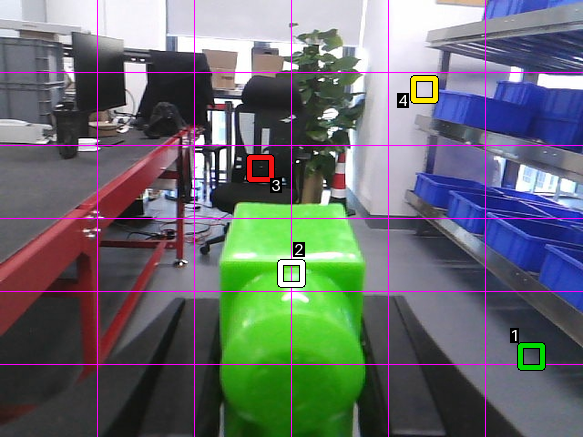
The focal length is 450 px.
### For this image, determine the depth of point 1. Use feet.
6.2 feet.

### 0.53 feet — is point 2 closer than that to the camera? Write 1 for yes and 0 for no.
1

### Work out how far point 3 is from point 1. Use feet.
5.7 feet.

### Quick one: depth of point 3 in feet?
9.4 feet.

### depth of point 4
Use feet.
9.8 feet.

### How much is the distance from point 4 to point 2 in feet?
10.3 feet.

